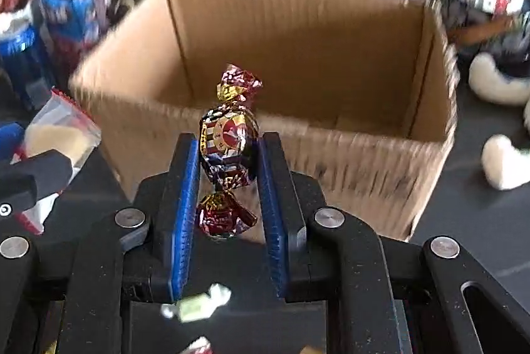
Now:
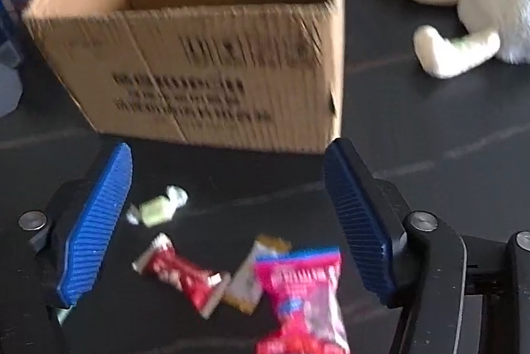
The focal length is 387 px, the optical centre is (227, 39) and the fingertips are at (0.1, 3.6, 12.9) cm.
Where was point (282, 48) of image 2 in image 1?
[381, 179]
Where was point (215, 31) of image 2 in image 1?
[312, 154]
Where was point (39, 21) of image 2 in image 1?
[89, 94]
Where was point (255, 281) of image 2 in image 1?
out of view
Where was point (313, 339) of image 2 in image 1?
out of view
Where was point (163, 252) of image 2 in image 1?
out of view
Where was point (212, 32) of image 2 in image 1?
[307, 155]
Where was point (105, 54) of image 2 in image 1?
[166, 148]
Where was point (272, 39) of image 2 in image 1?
[373, 170]
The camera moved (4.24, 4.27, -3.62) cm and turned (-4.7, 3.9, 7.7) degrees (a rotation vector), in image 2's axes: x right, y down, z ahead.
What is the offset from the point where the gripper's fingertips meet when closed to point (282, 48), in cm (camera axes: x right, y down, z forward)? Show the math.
Match in image 1: (381, 179)
Lens distortion: too large to triangulate
Estimated depth ~ 22.8 cm
Right of the camera = (x - centre x) * depth / focal length = (282 - 227) * 22.8 / 387 = 3.2 cm
Down from the camera = (y - centre y) * depth / focal length = (48 - 39) * 22.8 / 387 = 0.5 cm
Offset = (right, down, depth) - fingertips = (3.2, 0.5, 22.8) - (0.1, 3.6, 12.9) = (3.1, -3.1, 9.9) cm
Would the fingertips close on that exact spot? no
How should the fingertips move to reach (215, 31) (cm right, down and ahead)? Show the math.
Match in image 1: (312, 154)
Lens distortion: small
Corrected for the turn = (312, 154) rotated by (4.7, -3.9, -7.7) degrees = (295, 109)
Shift in x = 295 - 215 = 80 px
Pixels from centre = 295 - 227 = 68 px
Depth = (focal length * move right - pixels from centre * move ahead) / shift = (387 * 4.24 - 68 * (-3.62)) / 80 = (1640.88 - (-246.16)) / 80 = 1887.04 / 80 = 23.6 cm
Right of the camera = (x - centre x) * depth / focal length = (215 - 227) * 23.6 / 387 = -0.7 cm
Down from the camera = (y - centre y) * depth / focal length = (31 - 39) * 23.6 / 387 = -0.5 cm
Offset = (right, down, depth) - fingertips = (-0.7, -0.5, 23.6) - (0.1, 3.6, 12.9) = (-0.8, -4.1, 10.7) cm
Would the fingertips close on that exact spot? no
